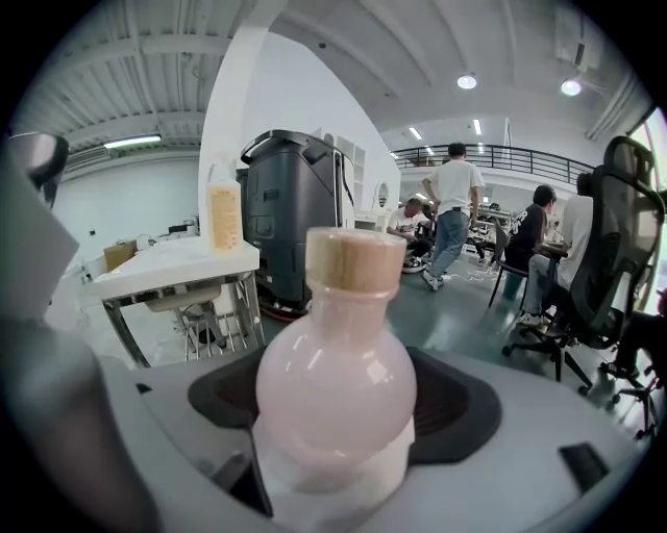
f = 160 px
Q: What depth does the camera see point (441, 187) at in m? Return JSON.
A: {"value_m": 1.30}
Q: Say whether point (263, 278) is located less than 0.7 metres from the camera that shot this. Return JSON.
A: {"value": false}
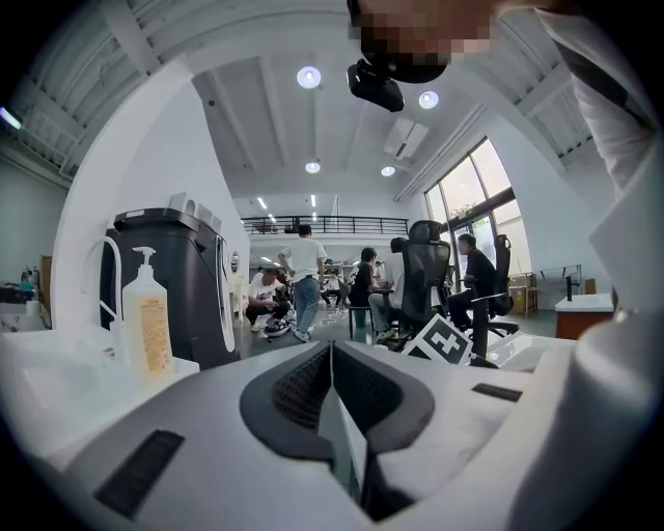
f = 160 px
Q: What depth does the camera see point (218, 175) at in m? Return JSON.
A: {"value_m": 2.47}
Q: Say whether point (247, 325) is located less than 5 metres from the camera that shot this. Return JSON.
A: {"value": true}
